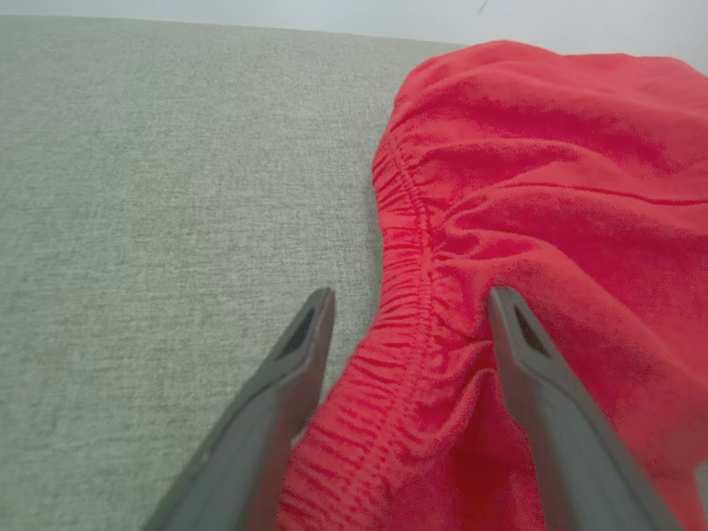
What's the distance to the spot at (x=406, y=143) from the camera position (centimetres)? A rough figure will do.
~15 centimetres
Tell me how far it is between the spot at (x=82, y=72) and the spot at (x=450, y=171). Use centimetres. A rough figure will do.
~21 centimetres
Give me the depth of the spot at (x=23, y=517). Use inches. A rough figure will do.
~4 inches
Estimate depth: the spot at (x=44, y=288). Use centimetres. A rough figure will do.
~14 centimetres
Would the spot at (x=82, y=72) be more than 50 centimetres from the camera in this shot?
no
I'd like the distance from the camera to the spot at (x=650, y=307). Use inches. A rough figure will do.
~4 inches
